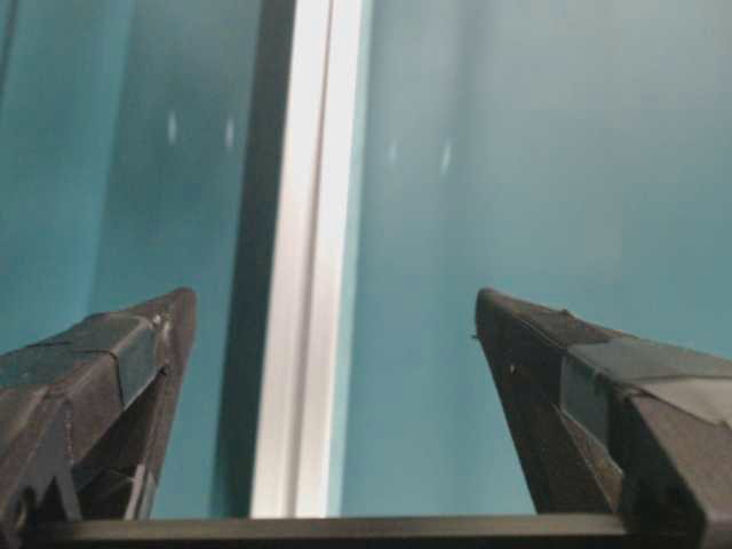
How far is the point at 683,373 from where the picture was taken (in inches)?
3.68

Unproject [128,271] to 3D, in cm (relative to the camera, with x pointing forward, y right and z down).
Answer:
(35.6, -11.0, 0.1)

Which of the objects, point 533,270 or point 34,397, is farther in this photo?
point 533,270

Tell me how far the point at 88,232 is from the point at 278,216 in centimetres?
10.2

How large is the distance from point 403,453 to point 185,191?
0.165m

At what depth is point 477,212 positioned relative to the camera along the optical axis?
0.381m

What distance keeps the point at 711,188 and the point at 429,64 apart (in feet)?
0.554

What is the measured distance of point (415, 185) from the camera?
1.254 ft

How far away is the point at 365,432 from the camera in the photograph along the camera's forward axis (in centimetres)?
34.8

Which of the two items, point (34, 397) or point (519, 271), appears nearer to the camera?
point (34, 397)

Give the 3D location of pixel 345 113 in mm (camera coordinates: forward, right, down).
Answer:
(349, -3, -75)

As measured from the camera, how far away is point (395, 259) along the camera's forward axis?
37.0 centimetres

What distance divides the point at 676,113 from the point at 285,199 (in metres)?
0.234

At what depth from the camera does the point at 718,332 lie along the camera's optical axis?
370 millimetres

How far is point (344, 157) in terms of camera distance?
0.348m

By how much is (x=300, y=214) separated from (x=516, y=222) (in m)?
0.120

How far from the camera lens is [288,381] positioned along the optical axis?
32.7cm

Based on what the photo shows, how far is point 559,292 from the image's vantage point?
1.220 ft

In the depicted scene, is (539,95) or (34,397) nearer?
(34,397)

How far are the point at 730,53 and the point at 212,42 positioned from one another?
298mm

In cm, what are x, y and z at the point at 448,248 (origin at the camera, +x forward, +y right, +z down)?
(37.5, 4.9, -1.1)
